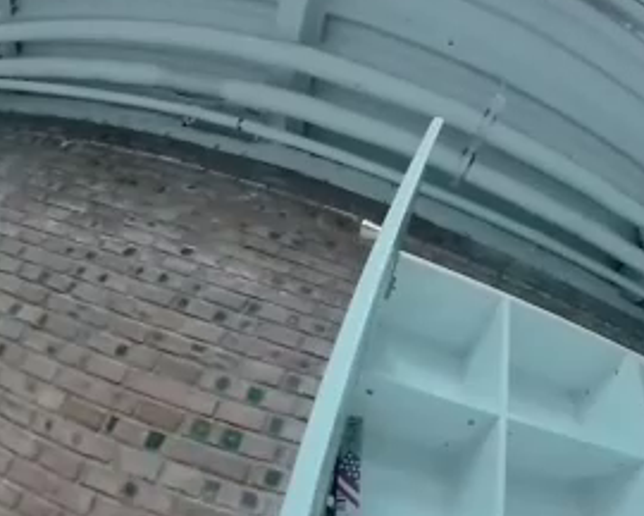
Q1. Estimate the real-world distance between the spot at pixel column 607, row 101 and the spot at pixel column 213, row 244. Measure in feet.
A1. 5.2 feet

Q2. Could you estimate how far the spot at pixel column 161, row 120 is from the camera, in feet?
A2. 5.4 feet

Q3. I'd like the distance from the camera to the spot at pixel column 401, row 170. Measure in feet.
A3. 4.6 feet

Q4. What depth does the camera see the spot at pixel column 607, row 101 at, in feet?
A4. 4.0 feet

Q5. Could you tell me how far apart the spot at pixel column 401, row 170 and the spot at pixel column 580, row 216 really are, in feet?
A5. 2.3 feet

